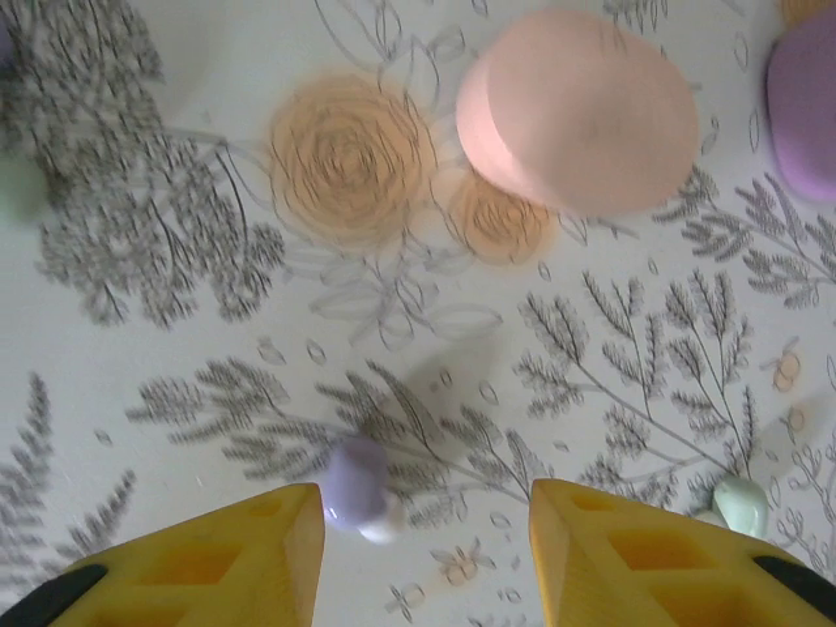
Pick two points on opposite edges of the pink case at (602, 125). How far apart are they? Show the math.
True size: about 5.9 cm
Edge pixels: (472, 68), (691, 164)
Size in pixels = sqrt((691 - 472)^2 + (164 - 68)^2) = 239 px
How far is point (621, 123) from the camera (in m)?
0.116
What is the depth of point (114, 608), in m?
0.057
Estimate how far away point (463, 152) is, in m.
0.132
